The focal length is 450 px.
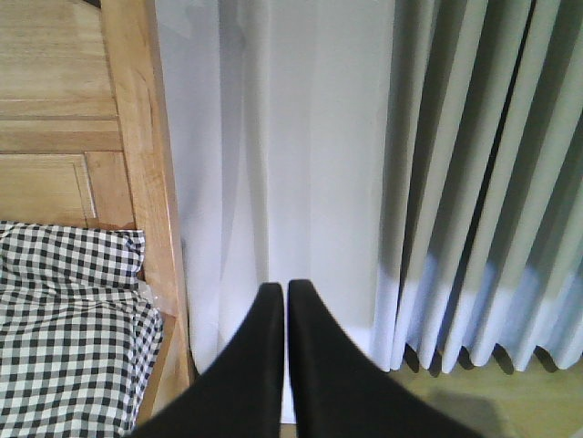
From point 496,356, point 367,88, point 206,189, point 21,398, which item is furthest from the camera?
point 496,356

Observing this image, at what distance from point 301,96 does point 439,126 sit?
0.999 ft

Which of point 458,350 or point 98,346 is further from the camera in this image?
point 458,350

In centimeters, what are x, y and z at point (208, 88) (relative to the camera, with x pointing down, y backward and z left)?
(-20.4, -83.1, 13.5)

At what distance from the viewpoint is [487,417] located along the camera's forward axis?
3.780 ft

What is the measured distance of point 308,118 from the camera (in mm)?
828

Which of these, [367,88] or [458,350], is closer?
[367,88]

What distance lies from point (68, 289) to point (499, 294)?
984 millimetres

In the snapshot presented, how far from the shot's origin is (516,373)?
127.6 centimetres

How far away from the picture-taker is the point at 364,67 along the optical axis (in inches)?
31.09

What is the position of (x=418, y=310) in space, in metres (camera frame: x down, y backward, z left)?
(0.293, -1.198, -0.363)

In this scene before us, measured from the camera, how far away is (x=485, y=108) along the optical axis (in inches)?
35.97

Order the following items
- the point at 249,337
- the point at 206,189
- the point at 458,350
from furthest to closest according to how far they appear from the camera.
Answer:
the point at 458,350 → the point at 206,189 → the point at 249,337

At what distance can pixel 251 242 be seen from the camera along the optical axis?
0.898m

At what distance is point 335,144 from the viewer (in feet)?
2.762

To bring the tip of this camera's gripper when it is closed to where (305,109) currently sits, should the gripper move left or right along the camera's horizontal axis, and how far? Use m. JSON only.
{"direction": "right", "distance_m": 0.044}

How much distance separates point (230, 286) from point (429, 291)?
21.09 inches

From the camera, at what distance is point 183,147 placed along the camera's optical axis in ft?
2.805

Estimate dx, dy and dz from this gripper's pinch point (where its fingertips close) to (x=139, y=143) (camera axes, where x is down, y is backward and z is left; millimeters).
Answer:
(-119, -600, 226)

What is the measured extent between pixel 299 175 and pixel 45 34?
467 millimetres

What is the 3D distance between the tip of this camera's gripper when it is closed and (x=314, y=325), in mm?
29

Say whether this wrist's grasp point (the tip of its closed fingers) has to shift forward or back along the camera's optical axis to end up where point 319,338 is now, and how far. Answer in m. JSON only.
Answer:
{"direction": "back", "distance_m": 0.033}

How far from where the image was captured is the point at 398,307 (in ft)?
3.769

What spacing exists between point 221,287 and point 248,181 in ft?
0.798

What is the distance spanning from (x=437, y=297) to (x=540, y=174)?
374 mm

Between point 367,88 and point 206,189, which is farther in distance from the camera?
point 206,189

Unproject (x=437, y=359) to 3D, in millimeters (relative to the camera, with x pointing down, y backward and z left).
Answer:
(443, -1257, -433)
